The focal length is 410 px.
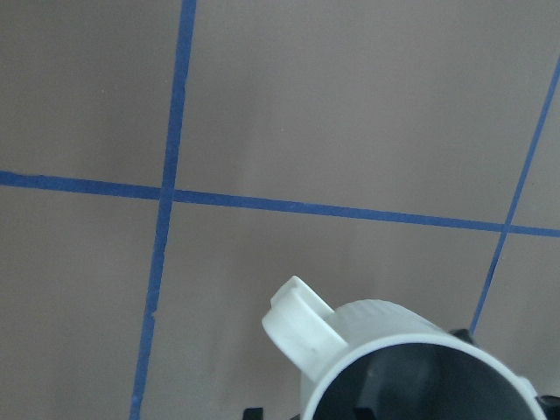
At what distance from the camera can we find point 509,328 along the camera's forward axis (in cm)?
53.8

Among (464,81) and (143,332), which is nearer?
(143,332)

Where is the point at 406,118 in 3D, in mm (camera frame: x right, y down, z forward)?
(118, -88, 382)

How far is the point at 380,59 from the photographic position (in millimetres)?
354

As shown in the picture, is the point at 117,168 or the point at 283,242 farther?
the point at 283,242

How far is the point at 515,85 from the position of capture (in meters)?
0.423

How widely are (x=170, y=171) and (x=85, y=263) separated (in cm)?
9.4

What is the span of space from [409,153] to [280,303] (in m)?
0.277

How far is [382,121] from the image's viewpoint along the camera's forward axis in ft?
1.222

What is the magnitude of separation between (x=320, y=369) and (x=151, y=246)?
204mm

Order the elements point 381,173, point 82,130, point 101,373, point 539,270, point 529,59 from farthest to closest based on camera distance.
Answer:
point 539,270 → point 529,59 → point 381,173 → point 101,373 → point 82,130

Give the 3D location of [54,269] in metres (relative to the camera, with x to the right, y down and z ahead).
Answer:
(-0.166, 0.042, 0.298)

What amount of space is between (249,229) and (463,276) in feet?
0.903

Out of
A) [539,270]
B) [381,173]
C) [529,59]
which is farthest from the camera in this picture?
[539,270]

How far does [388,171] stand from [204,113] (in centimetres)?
18.5

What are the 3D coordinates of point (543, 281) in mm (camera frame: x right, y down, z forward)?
(349, 91, 538)

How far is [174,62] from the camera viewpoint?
11.46 inches

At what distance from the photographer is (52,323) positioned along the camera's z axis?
0.308 metres

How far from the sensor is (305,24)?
320 millimetres

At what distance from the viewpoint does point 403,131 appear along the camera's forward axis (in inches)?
15.14

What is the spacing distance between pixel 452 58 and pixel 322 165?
16.4 centimetres

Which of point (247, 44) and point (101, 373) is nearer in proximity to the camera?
point (247, 44)

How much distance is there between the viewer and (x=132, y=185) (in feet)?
0.995
